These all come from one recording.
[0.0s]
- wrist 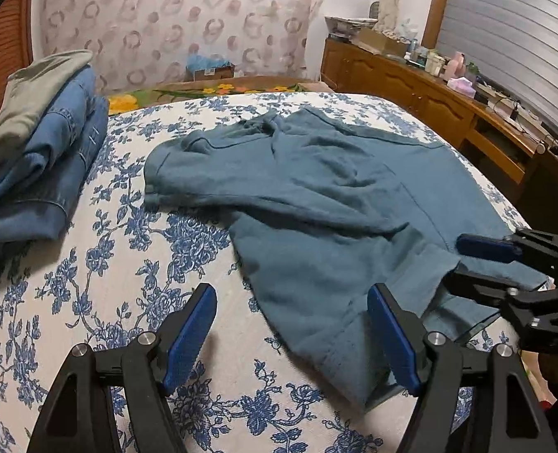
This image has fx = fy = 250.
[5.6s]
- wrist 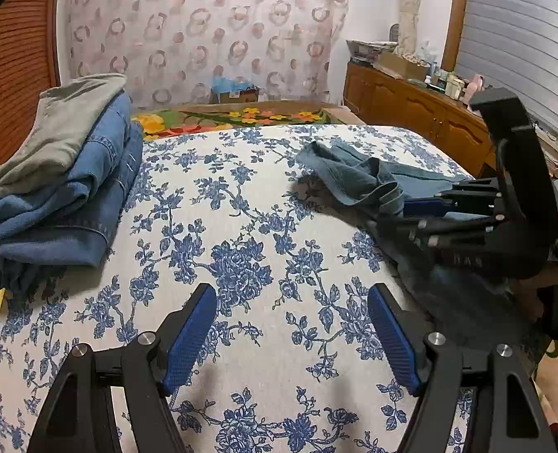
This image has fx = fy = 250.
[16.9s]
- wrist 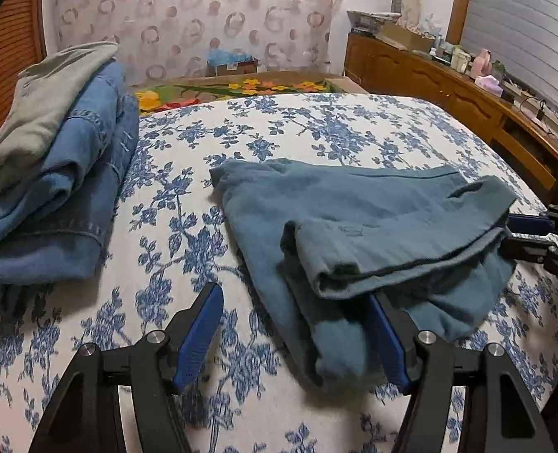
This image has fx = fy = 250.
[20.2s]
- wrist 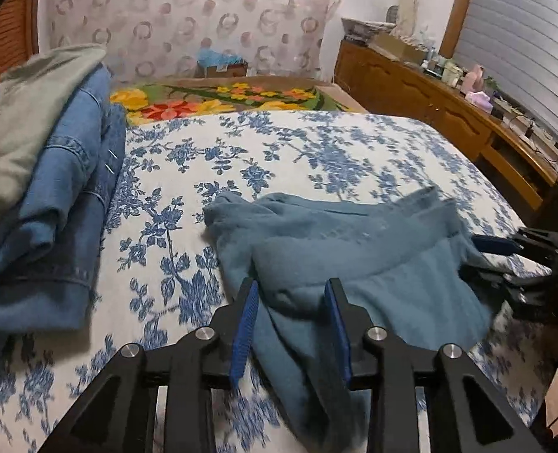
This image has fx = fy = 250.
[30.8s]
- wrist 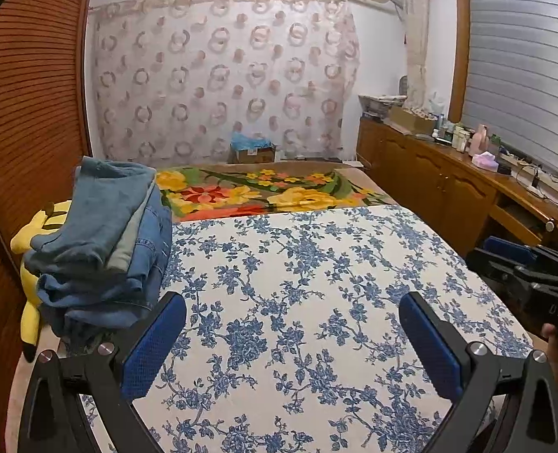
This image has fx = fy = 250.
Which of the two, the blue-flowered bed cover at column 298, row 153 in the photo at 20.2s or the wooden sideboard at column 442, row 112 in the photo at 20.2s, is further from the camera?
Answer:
the wooden sideboard
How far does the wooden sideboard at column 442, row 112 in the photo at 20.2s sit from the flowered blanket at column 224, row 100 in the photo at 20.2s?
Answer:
117.7 cm
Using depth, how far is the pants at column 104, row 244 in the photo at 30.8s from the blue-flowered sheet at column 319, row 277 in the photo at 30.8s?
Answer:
28.6 cm
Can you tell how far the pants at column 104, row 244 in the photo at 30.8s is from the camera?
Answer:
22.5 cm
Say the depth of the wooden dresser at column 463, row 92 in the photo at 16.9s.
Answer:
97.5 cm
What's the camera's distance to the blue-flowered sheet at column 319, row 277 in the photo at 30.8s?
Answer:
36.4 cm
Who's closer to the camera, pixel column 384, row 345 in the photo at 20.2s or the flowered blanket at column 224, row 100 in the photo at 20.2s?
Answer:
pixel column 384, row 345 in the photo at 20.2s
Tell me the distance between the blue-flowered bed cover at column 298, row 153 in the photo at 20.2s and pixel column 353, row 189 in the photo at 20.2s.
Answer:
7.2 cm
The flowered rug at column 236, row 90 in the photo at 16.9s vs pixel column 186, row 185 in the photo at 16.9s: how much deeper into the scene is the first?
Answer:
81.4 cm
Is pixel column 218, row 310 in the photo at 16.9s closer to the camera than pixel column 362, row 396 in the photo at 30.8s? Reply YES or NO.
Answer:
YES
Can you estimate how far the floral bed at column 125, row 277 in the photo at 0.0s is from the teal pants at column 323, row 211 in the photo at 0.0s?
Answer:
14.6 cm
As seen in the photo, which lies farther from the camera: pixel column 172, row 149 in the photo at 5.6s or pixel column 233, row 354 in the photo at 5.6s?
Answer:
pixel column 172, row 149 in the photo at 5.6s
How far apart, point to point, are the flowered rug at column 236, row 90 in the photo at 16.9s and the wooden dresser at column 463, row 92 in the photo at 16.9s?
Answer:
119.9 cm
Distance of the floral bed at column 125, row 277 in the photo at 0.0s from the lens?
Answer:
14.7 cm
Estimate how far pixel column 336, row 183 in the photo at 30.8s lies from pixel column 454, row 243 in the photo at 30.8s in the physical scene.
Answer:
83.6 cm
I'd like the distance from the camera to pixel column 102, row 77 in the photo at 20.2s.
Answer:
16.2 cm
